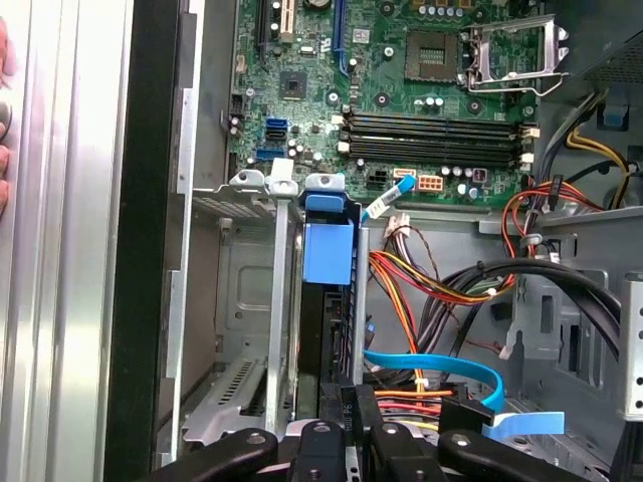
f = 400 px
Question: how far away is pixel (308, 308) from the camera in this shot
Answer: Close to 17.7 cm.

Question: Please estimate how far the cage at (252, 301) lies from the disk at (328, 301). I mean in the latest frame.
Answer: ~16.1 cm

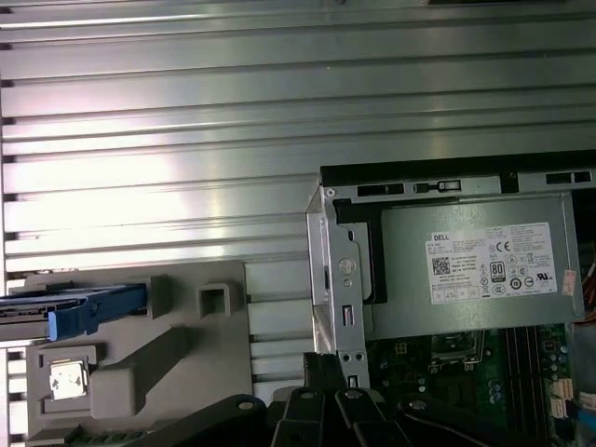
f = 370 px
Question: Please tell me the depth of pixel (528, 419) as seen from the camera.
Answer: 34.8 cm or so.

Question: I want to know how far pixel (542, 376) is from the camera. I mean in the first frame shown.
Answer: The camera is 28.9 cm from pixel (542, 376).

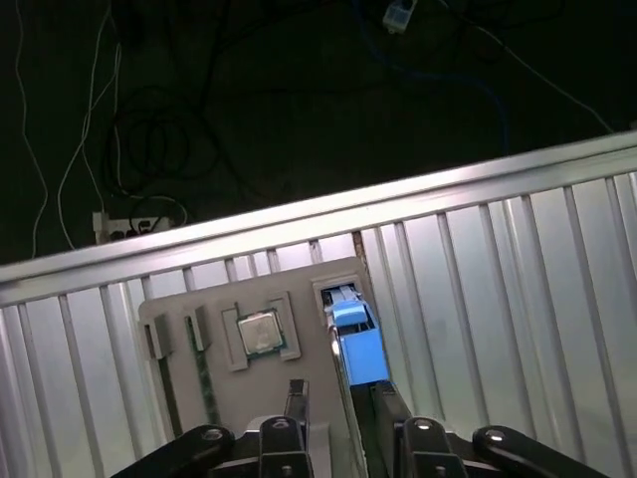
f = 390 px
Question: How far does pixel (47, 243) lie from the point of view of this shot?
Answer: Roughly 120.4 cm from the viewpoint.

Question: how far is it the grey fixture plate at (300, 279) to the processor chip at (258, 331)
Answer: They're about 5.8 cm apart.

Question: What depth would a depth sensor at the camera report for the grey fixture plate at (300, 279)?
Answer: Around 35.3 cm.

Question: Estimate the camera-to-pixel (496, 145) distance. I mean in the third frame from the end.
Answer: I'd estimate 31.2 cm.

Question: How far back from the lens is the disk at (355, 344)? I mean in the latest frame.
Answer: I'd estimate 20.1 cm.

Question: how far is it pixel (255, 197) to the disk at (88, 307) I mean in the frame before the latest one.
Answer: They're about 18.8 cm apart.

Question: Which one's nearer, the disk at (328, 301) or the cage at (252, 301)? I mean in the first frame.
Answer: Going with the disk.

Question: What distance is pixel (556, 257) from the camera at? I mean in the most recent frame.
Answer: That's 35.9 cm.

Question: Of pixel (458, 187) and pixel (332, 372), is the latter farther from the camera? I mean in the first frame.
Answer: no

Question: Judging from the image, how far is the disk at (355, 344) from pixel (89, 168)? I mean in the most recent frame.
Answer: I get 127.1 cm.

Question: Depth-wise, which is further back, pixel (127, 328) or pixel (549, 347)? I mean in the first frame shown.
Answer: That's pixel (549, 347).

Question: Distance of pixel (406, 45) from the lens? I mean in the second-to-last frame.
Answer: It's roughly 38.9 cm from the lens.

